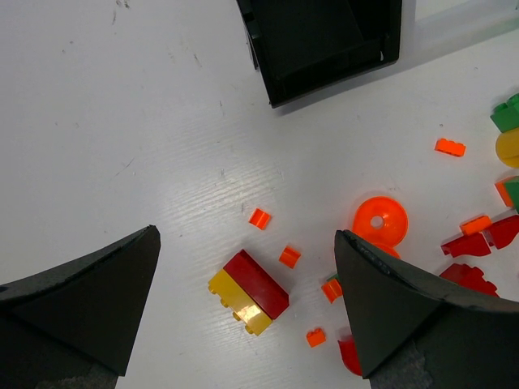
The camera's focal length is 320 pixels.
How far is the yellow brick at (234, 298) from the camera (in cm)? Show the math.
True size ≈ 6.3 cm
Opposite edges: (214, 277), (264, 330)
Size in pixels = √((264 - 214)² + (330 - 277)²) = 73 px
Depth = focal length × true size / size in pixels = 320 × 6.3 / 73 = 27.6 cm
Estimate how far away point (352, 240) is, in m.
0.126
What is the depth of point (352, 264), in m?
0.123
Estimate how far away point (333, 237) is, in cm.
30.4
